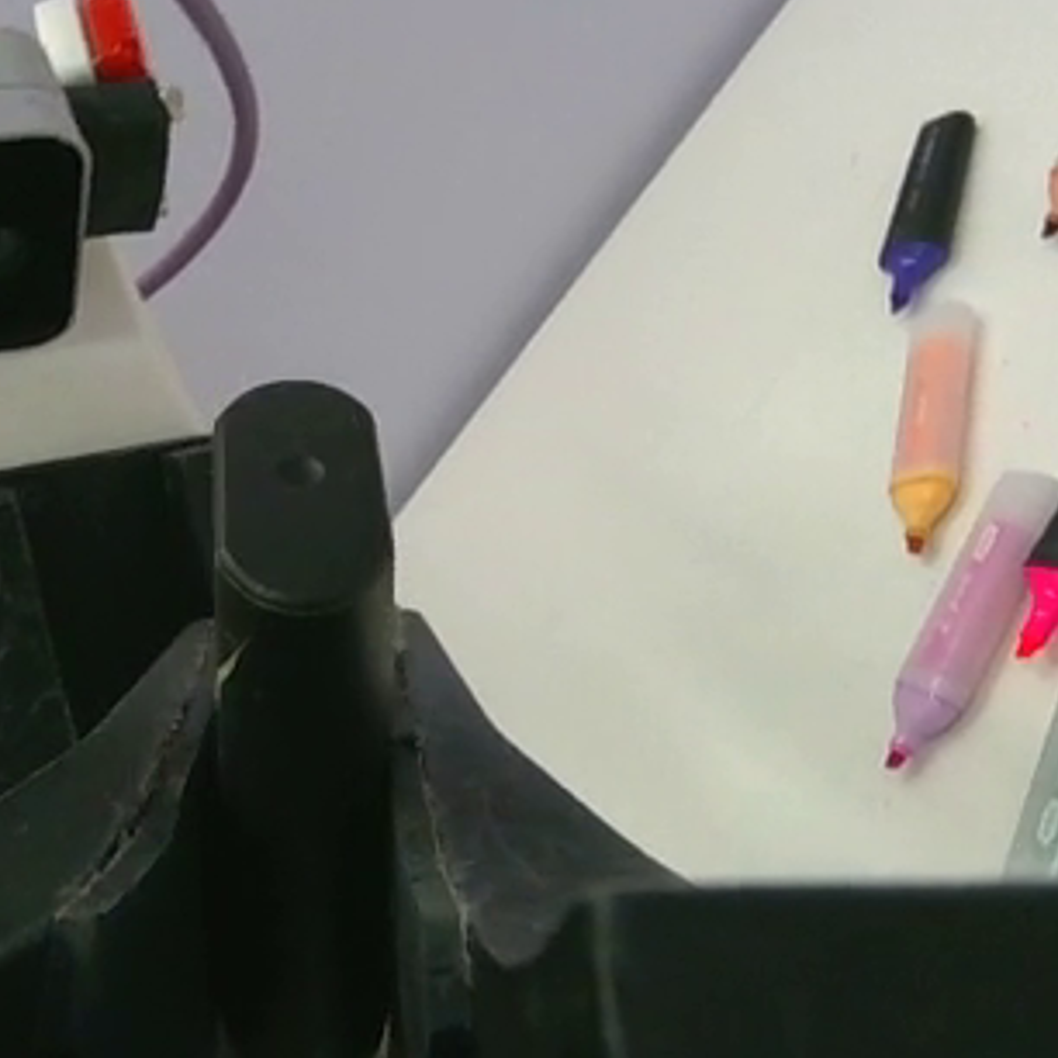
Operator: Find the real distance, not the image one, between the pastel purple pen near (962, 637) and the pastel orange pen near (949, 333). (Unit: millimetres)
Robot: 133 mm
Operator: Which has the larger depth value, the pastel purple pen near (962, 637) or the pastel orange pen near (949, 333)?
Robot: The pastel orange pen
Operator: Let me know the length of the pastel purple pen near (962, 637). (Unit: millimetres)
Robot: 101 mm
